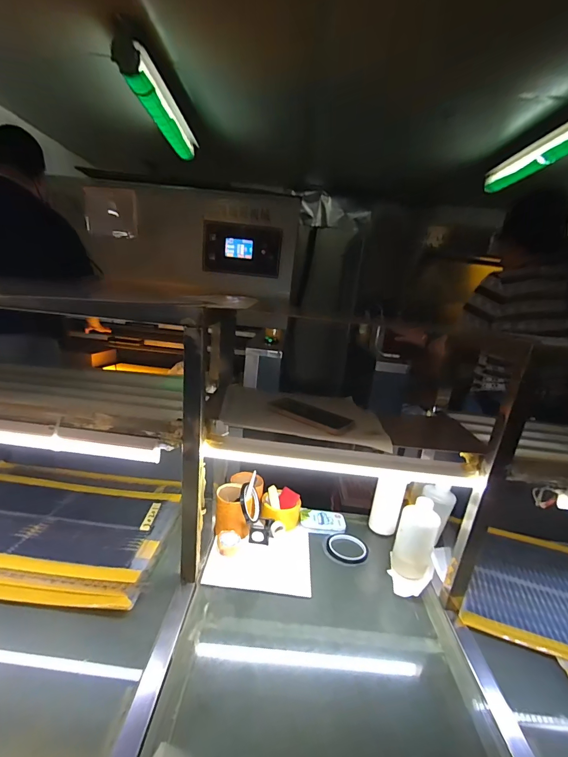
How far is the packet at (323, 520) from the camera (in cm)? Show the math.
Edge pixels: (300, 520), (346, 524)
Physical size ≈ 11.4 cm
Apparent size = √((346 − 300)² + (524 − 520)²) = 46 px
Focal length ≈ 360 px
Depth = focal length × physical size / apparent size = 360 × 11.4 / 46 = 89.2 cm
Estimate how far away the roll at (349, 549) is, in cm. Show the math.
Edge pixels: (325, 541), (367, 557)
Physical size ≈ 10.3 cm
Apparent size = √((367 − 325)² + (557 − 541)²) = 45 px
Depth = focal length × physical size / apparent size = 360 × 10.3 / 45 = 82.4 cm
